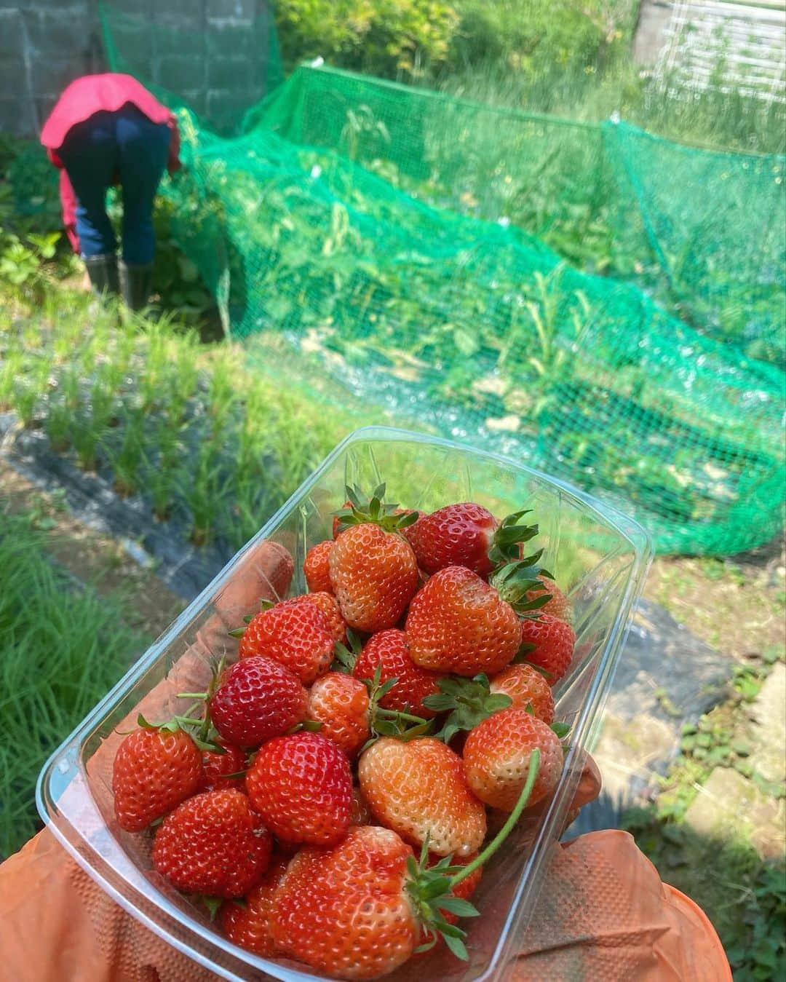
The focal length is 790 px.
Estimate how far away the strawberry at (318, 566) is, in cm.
30.2
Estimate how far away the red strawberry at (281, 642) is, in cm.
25.1
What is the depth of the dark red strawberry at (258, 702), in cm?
22.7
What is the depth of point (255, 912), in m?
0.214
